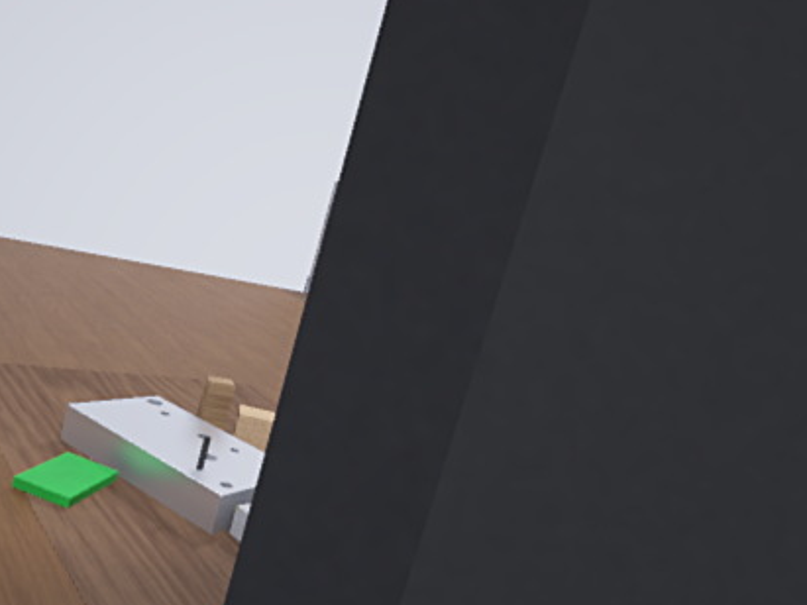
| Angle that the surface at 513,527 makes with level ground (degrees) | 90 deg |
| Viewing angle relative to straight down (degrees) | 83 deg |
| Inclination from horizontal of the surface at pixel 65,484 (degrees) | 1 deg |
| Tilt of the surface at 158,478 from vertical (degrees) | 0 deg |
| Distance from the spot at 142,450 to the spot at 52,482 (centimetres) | 7 centimeters |
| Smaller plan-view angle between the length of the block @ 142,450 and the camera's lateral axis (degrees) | 30 deg |
